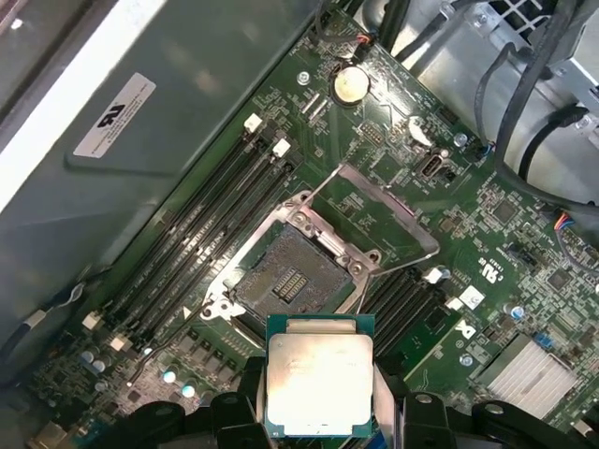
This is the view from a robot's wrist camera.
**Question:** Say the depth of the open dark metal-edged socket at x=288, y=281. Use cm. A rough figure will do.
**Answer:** 23 centimetres.

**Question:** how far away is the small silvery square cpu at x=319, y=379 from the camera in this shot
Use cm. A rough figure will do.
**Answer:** About 15 centimetres.

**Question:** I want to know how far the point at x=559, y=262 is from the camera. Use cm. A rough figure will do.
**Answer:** 24 centimetres or so.

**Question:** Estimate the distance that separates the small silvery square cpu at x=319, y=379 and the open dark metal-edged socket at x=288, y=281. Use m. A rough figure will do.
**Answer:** 0.09 metres

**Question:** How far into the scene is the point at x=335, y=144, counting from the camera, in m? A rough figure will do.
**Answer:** The point at x=335, y=144 sits about 0.22 metres away.

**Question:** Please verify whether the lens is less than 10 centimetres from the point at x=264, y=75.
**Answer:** No.

